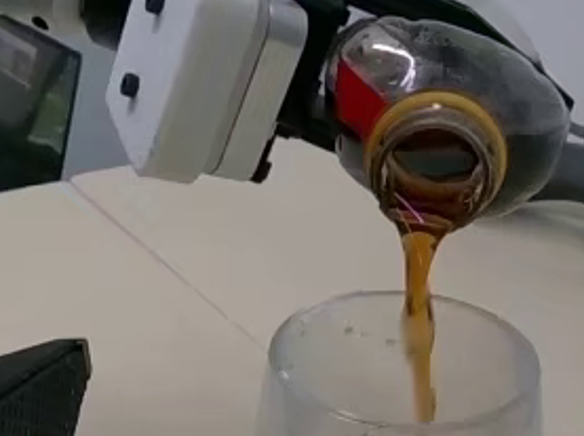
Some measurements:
Seen from the camera, of pixel (264, 28) and pixel (114, 215) the further one is pixel (114, 215).
The camera depth at pixel (11, 110) is 984mm.
The nearer to the camera, of pixel (102, 1) and pixel (213, 72), is pixel (213, 72).
